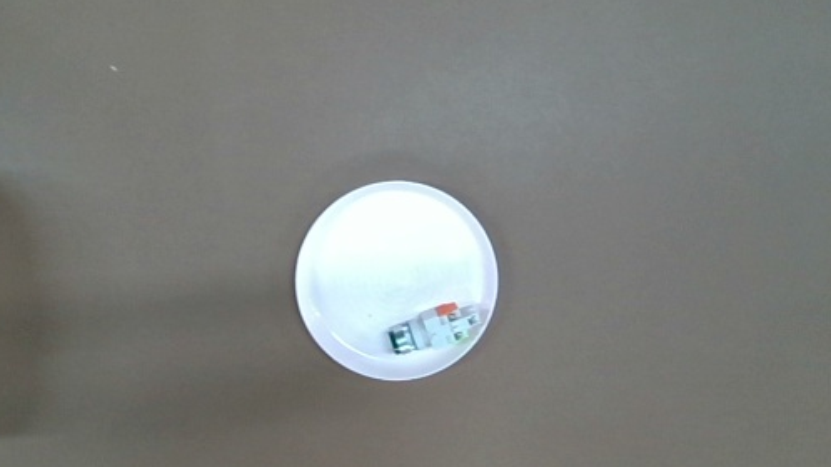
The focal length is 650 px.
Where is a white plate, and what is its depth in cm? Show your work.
Position in the image: (396, 249)
Edges: (296, 281), (498, 281)
Size in pixels = 498 - 296 = 202 px
Actual size ≈ 18.7 cm
Distance from the camera = focal length × actual size / size in pixels = 650 × 18.7 / 202 = 60.2 cm
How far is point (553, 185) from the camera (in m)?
0.596
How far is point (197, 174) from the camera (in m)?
0.595
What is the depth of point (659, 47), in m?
0.577
